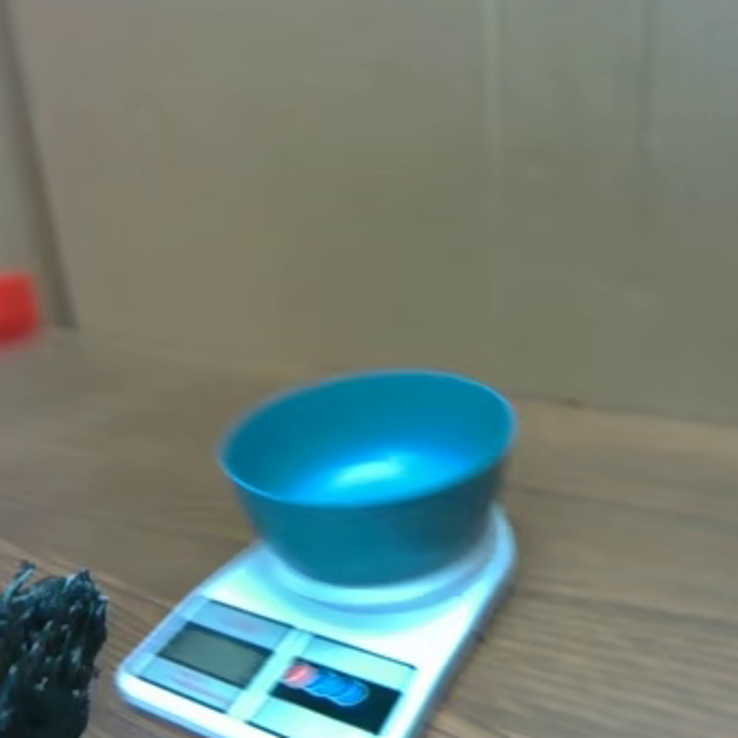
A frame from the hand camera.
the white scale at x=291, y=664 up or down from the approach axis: down
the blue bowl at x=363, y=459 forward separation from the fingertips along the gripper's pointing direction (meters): 0.337
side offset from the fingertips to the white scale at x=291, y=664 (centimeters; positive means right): -8.1
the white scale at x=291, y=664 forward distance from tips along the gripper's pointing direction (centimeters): 18.3
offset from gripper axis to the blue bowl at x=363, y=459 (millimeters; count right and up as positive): -63, -192
